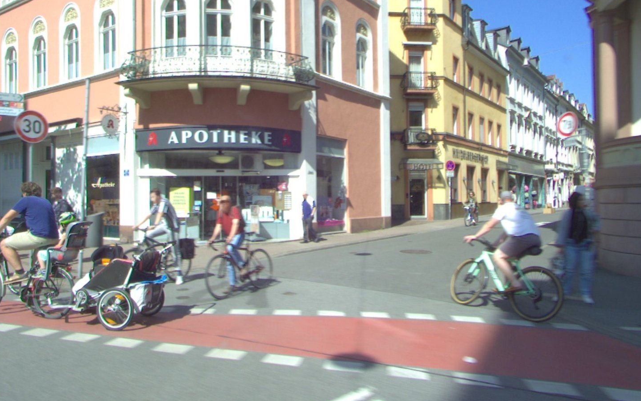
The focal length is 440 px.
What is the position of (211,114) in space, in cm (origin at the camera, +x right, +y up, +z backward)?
(-352, 263, -1382)

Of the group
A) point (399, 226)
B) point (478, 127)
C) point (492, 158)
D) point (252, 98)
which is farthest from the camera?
point (492, 158)

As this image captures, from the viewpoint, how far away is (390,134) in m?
20.4

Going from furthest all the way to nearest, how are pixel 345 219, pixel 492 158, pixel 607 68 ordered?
1. pixel 492 158
2. pixel 345 219
3. pixel 607 68

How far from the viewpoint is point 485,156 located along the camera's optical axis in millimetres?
31137

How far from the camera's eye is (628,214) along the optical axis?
8708mm

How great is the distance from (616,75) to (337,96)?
31.3 feet

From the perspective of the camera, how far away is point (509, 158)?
117 feet

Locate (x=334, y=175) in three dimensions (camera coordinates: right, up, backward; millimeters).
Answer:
(564, 996, -18150)

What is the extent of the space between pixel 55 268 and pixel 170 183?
12.2 m

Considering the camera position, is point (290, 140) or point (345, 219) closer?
point (290, 140)

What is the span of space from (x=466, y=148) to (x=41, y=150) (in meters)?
23.5

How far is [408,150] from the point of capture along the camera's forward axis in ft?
82.6

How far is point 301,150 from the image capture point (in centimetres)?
1548

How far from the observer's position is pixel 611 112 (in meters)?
9.47

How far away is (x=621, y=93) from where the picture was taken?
10294mm

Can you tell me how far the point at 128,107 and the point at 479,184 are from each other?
76.5 ft

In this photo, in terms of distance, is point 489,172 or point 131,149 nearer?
point 131,149

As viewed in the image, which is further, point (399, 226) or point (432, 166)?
point (432, 166)

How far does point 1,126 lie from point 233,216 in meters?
17.5

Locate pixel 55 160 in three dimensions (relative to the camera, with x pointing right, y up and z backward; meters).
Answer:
(-10.62, 1.55, -16.75)

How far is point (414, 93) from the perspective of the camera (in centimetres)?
2502

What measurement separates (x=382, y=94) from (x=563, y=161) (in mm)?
42814
